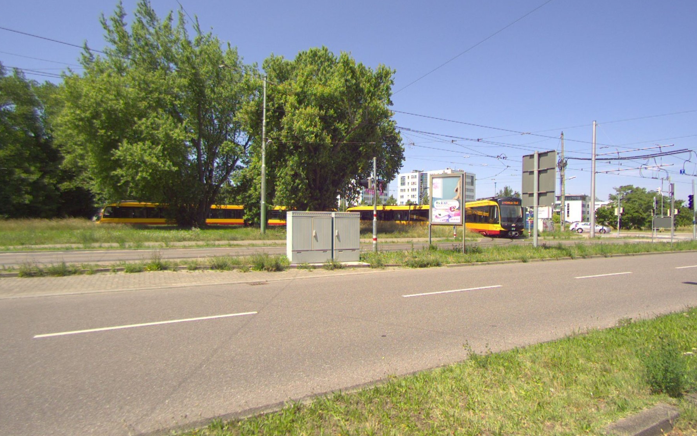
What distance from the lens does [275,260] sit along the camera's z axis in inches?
453

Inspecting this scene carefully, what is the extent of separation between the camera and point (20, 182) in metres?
57.0

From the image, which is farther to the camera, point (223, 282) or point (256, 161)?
point (256, 161)

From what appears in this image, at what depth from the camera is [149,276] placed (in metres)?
9.73

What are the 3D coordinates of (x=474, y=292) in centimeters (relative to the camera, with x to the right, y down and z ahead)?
(261, 147, 789)

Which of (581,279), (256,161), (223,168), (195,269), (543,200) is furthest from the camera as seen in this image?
(223,168)

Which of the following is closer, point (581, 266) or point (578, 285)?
point (578, 285)

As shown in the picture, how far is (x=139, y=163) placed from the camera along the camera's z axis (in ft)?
98.1

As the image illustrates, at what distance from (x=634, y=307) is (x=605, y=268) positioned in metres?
6.26

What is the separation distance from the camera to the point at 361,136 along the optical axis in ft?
103

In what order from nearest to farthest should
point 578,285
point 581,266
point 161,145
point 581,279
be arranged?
point 578,285
point 581,279
point 581,266
point 161,145

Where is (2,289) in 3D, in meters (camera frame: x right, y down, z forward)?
(-7.30, 1.44, 8.24)

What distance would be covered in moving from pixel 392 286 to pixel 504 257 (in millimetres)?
7737

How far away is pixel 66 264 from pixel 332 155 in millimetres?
21478

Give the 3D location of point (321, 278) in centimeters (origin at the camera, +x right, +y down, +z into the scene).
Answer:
(-69, 150, 985)

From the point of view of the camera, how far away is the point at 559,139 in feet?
139

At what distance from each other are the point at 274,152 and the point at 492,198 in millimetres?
18730

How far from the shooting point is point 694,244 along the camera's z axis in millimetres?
22628

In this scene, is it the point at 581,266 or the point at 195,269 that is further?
the point at 581,266

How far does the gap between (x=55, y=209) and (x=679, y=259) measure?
273 ft

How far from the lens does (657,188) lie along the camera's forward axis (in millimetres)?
52435

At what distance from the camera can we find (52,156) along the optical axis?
6647 cm

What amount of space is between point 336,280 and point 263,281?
5.92 feet
